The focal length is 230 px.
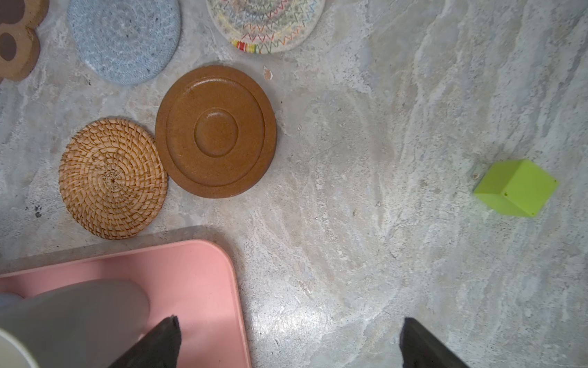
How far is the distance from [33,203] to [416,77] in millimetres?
384

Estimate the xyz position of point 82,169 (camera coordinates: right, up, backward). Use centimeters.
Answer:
(-20.3, 1.3, -21.8)

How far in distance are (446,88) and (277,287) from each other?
221 mm

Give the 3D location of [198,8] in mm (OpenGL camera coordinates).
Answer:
(-89, 153, -222)

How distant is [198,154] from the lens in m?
0.21

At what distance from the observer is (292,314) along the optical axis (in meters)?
0.21

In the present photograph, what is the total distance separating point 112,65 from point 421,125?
0.943ft

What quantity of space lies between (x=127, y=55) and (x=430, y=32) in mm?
273

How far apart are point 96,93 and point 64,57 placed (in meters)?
0.05

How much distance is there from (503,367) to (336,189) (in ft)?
0.67

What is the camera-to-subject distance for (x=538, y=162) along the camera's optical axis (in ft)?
0.67

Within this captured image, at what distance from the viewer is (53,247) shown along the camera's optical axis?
22.4cm

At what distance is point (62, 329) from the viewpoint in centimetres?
13.6

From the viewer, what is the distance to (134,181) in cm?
21.5

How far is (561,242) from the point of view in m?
0.20

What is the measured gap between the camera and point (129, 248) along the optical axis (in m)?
0.22

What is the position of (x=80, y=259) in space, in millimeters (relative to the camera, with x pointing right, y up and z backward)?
(-214, -70, -223)

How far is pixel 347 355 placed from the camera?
0.685 ft
